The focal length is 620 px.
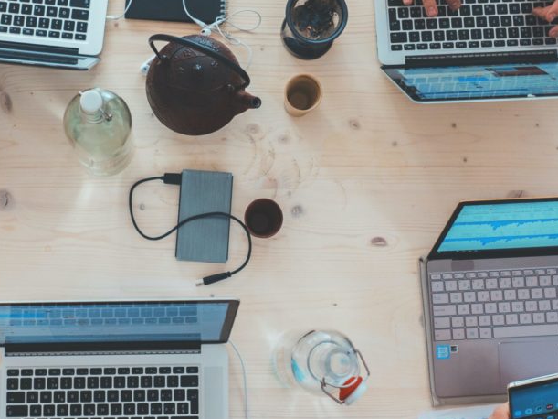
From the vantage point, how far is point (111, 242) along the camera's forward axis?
1003 millimetres

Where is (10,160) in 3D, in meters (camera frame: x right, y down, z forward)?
(-0.45, -0.08, 0.99)

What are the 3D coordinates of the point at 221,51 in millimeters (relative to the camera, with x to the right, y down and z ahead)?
(-83, -224, 884)

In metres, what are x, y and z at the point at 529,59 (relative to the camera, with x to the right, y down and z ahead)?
(0.41, -0.25, 1.10)

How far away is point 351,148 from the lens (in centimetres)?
109

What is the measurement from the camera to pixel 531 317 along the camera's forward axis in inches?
42.5

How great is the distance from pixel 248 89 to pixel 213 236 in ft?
0.86

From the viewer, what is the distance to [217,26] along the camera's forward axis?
108cm

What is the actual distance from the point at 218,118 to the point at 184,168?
15 cm

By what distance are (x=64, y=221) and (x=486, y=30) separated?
76 centimetres

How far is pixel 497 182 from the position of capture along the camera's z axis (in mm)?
1129

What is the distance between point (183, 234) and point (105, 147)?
0.19m

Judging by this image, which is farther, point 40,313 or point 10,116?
point 10,116

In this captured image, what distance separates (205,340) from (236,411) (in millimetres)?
137

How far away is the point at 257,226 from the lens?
1.05 m

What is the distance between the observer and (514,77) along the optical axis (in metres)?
1.05

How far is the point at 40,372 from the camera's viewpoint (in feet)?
2.98

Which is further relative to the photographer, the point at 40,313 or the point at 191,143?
the point at 191,143

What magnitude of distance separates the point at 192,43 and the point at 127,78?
32cm

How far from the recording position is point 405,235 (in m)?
1.09
